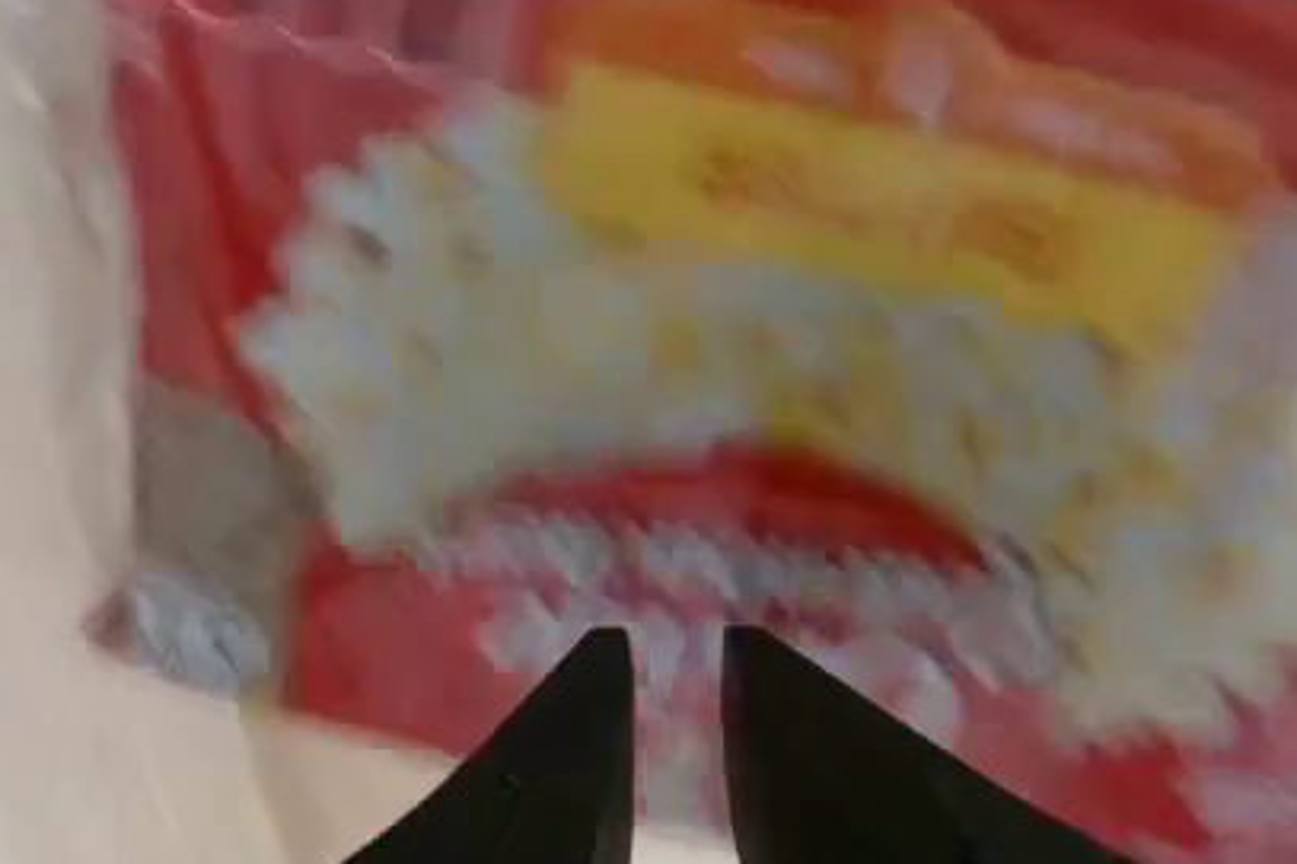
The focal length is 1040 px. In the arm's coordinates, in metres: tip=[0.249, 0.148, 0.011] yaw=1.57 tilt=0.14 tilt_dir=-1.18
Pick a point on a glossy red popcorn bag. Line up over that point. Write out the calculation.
Glossy red popcorn bag: at (938, 288)
Going straight down, the gripper lands at: (696, 559)
Error right in the image ≈ 0.025 m
Error up in the image ≈ 0.035 m
Image right, in the arm's axes = (cos(yaw), sin(yaw)) = (cos(1.57), sin(1.57)) = (0.001, 1.000)
Image up, in the arm's axes = (-sin(yaw), cos(yaw)) = (-1.000, 0.001)
Move = error right * image right + error up * image up = 0.025 * (0.001, 1.000) + 0.035 * (-1.000, 0.001) = (-0.035, 0.025) m
Goal = tip + move = (0.249, 0.148) + (-0.035, 0.025) = (0.214, 0.173) m
Length of the move = sqrt((-0.035)^2 + 0.025^2) = 0.043 m
Lined up before the move (within 0.02 m)? 0.043 >= 0.02, so no
